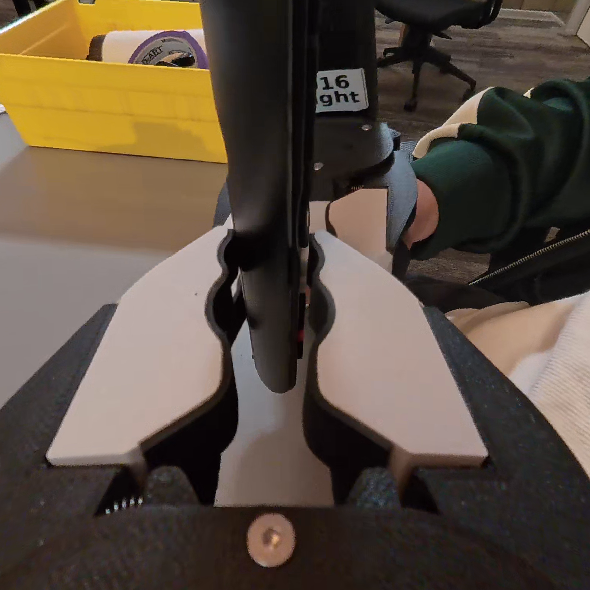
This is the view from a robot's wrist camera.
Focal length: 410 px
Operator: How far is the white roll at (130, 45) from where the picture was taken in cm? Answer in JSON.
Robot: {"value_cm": 45.4}
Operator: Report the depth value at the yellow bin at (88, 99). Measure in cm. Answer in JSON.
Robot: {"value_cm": 37.2}
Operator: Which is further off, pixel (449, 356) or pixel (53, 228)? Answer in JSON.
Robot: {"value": "pixel (53, 228)"}
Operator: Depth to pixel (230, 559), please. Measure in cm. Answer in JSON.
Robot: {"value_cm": 5.1}
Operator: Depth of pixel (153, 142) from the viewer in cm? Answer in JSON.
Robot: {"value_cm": 40.8}
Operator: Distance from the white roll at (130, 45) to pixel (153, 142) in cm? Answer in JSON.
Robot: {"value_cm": 15.4}
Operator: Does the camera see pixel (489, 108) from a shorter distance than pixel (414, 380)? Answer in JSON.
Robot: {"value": false}
